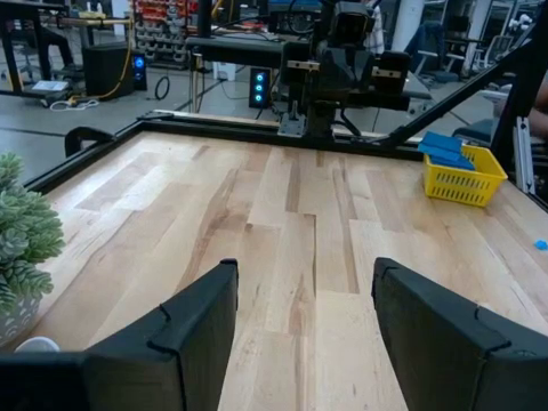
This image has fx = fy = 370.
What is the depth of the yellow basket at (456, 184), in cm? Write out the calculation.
True size ≈ 11.0 cm
Edge pixels: (425, 166), (502, 181)
Apparent size = √((502 - 425)² + (181 - 166)²) = 78 px
Depth = focal length × true size / apparent size = 370 × 11.0 / 78 = 52.2 cm
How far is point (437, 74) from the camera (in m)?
4.825
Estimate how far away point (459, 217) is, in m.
0.531
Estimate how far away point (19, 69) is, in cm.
429.7
